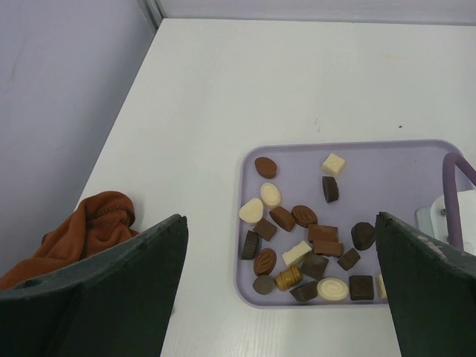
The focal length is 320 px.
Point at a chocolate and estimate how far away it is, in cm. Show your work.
Pixel: (364, 237)
Edge pixels: (361, 222), (364, 249)
Size in pixels = √((364 − 361)² + (249 − 222)²) = 27 px
Real size ≈ 3.3 cm
Depth = focal length × real size / size in pixels = 320 × 3.3 / 27 = 39.1 cm
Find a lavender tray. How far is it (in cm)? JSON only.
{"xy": [390, 178], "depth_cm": 43.8}
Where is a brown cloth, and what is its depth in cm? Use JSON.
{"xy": [94, 228], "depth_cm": 37.6}
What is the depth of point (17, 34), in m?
0.385
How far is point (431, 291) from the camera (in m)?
0.092
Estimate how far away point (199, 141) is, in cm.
49.1
